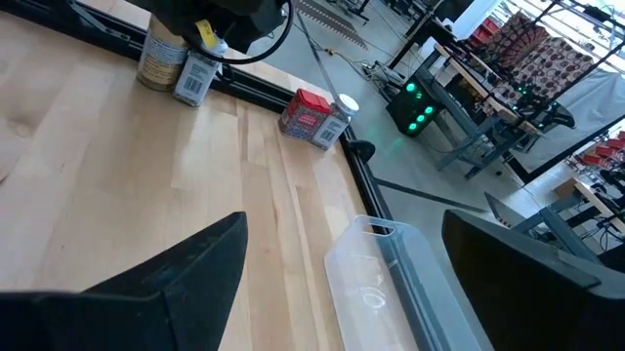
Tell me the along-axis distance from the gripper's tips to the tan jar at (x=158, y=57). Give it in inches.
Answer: About 14.9 in.
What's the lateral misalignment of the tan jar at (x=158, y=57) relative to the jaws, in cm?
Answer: Left by 22.6 cm.
